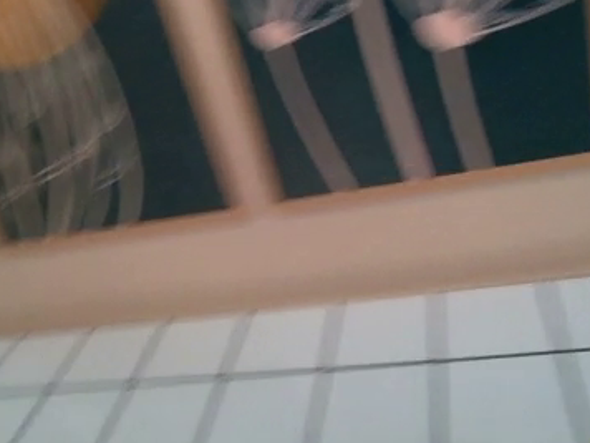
Input: the depth at the peach wooden wall @ (390, 243)? Use cm. A rough figure will do.
Output: 67
Input: Tell me the distance between the camera and the surface at (488, 350). Use cm. A rough figure will do.
Output: 56
Input: The surface at (206, 107) is less than 140 cm from camera, true? Return a boolean.
Output: true
Input: how far the peach wooden wall @ (390, 243) from the surface at (292, 43)
Use cm. A rough figure will do.
Output: 22
